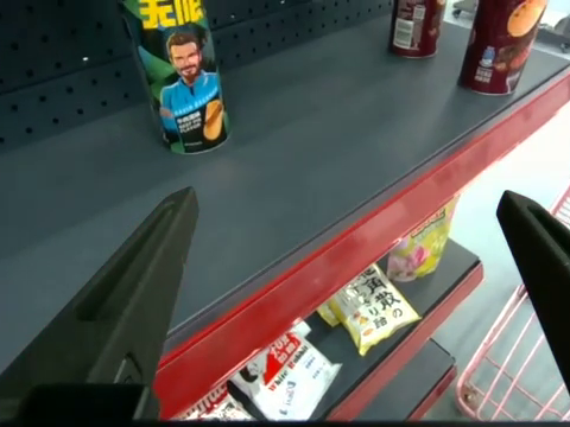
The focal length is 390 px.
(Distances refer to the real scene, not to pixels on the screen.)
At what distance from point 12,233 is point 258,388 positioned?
0.395m

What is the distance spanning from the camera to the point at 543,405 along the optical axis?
3.140ft

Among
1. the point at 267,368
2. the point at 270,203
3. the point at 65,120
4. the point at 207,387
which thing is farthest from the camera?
the point at 267,368

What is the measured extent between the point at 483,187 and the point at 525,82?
130.6 centimetres

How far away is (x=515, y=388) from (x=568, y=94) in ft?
2.860

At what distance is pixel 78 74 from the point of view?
42.1 centimetres

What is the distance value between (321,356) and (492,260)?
39.04 inches

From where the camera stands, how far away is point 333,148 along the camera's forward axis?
14.75 inches

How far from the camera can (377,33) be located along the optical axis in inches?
22.88

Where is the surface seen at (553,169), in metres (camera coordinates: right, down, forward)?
(1.254, -0.208, 1.683)

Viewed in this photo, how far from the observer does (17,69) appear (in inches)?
15.48

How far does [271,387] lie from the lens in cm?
58.3

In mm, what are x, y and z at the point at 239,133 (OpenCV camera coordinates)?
(-46, -82, 406)

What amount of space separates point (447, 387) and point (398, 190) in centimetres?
89.0

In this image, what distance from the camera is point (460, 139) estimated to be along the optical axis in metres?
0.371

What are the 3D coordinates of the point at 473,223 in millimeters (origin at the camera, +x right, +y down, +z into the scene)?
(747, 41, 1465)

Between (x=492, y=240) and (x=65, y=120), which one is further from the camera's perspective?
(x=492, y=240)

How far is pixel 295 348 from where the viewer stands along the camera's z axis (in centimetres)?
61.9

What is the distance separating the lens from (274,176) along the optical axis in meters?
0.352

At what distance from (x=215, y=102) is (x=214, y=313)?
0.197 m

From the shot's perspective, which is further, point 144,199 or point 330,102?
point 330,102

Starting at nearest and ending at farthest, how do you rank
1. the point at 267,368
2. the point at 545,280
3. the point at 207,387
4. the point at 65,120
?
the point at 545,280 → the point at 207,387 → the point at 65,120 → the point at 267,368

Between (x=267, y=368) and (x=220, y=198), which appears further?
(x=267, y=368)
